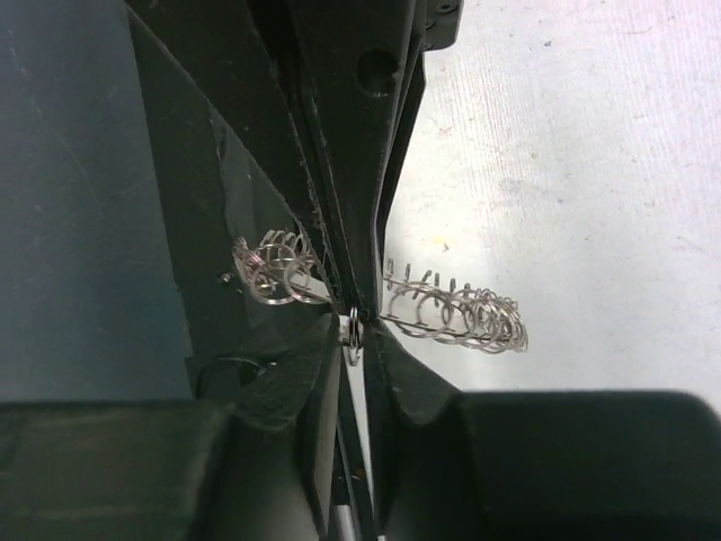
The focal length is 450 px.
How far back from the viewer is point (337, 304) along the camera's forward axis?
0.137 m

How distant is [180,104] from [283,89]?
16.21 inches

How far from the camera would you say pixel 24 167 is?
48.0cm

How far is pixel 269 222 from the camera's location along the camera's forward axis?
16.62 inches

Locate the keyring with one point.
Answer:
[456,310]

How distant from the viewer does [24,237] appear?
1.579ft

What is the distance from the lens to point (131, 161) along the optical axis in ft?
1.486

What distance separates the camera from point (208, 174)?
0.434 metres

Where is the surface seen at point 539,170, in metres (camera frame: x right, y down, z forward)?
(0.153, -0.083, 0.373)

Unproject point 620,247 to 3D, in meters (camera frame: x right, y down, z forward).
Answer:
(0.215, -0.018, 0.361)

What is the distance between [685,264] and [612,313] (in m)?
0.068

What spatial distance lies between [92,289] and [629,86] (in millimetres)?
540

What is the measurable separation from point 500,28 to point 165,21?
0.381 m

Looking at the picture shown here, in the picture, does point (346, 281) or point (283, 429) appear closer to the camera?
point (283, 429)

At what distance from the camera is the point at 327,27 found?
0.233ft

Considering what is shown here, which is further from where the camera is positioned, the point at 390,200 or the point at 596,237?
the point at 596,237

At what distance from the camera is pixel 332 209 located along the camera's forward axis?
0.106 meters

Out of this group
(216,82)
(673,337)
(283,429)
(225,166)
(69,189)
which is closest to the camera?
(283,429)
